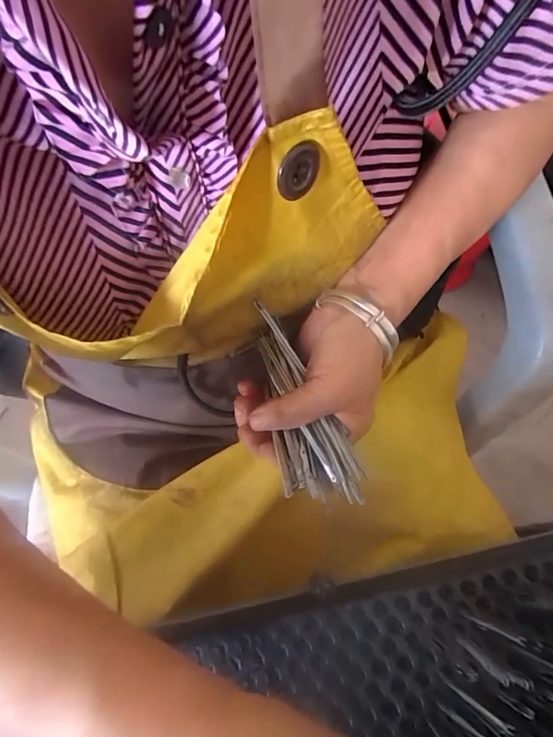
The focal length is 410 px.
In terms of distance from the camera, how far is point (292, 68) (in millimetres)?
158

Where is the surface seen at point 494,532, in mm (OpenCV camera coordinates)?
(185, 140, 327)

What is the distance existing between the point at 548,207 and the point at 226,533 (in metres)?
0.35

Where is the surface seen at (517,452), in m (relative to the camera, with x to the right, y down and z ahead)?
(0.520, 0.185, 0.848)

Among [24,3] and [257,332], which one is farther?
[257,332]

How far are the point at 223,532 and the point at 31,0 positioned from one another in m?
0.30

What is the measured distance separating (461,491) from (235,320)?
0.23 metres

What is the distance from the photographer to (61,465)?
0.35m

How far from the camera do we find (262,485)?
0.32m

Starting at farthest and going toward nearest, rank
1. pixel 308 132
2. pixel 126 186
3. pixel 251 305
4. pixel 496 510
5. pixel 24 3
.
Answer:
pixel 496 510, pixel 251 305, pixel 126 186, pixel 308 132, pixel 24 3

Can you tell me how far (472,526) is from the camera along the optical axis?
32.2cm

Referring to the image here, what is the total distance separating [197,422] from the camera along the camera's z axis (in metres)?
0.33

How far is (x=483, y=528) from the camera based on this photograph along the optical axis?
324 mm

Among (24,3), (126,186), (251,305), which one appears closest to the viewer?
(24,3)

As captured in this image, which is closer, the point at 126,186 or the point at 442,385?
the point at 126,186

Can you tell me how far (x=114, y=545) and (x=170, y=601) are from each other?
62mm

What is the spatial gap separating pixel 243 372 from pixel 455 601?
0.20m

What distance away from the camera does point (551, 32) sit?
8.58 inches

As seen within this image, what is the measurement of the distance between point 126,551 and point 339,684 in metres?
0.20

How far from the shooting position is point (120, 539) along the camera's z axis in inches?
12.48

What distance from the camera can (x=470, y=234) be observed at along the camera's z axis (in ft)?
0.91

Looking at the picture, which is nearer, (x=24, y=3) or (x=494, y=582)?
(x=24, y=3)

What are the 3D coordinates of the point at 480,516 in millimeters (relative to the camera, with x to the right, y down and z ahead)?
(173, 127, 329)
